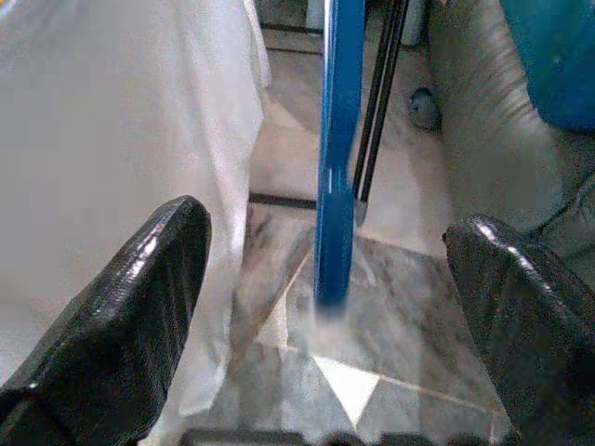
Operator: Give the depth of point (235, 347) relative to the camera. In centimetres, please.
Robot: 76 cm.
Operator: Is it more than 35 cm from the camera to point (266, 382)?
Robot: Yes.
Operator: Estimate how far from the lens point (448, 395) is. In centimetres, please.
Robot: 72 cm.
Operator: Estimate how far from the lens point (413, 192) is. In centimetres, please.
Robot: 97 cm.
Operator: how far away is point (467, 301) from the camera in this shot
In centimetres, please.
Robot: 9 cm.
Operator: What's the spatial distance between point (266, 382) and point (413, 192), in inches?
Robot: 23 in.
